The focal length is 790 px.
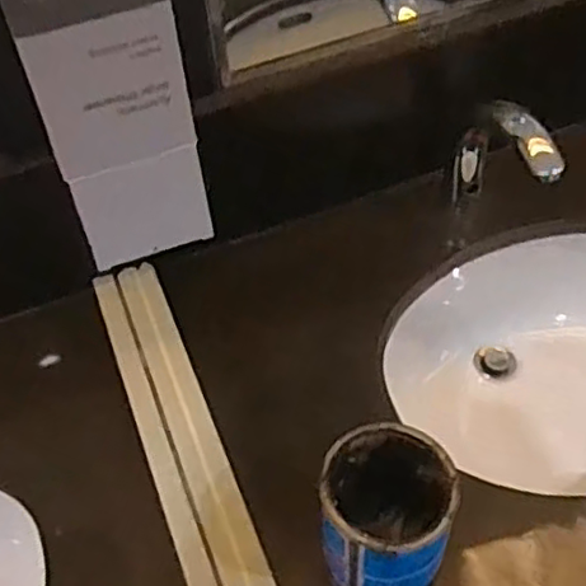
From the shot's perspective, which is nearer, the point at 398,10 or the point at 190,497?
the point at 190,497

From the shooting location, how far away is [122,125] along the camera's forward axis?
0.67m

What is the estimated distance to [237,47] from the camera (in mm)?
1439

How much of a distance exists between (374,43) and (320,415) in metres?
0.43

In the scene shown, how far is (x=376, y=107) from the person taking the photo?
38.38 inches

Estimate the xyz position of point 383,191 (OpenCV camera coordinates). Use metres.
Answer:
(0.116, -0.131, 1.027)

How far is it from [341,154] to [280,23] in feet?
1.79

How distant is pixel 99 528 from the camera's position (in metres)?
0.74

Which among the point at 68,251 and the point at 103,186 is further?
the point at 68,251

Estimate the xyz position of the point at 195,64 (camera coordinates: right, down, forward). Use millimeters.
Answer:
(-96, -222, 770)

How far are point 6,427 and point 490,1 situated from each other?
0.75 meters

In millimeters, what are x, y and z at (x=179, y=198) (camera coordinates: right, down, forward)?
(-107, -88, 741)

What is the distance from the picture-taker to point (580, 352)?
1030 mm

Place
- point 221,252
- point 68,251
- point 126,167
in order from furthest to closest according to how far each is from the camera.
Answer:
point 221,252 → point 68,251 → point 126,167

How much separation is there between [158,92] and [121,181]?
8.8 cm

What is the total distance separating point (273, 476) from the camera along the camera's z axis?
2.620ft

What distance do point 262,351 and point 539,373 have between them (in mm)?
380

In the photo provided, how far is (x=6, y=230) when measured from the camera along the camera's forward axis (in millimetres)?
855

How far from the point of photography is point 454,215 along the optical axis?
1015mm

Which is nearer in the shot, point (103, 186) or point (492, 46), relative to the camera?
point (103, 186)

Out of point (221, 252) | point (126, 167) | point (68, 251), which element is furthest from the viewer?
point (221, 252)

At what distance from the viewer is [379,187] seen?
1.03 meters

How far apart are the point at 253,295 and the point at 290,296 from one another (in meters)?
0.05
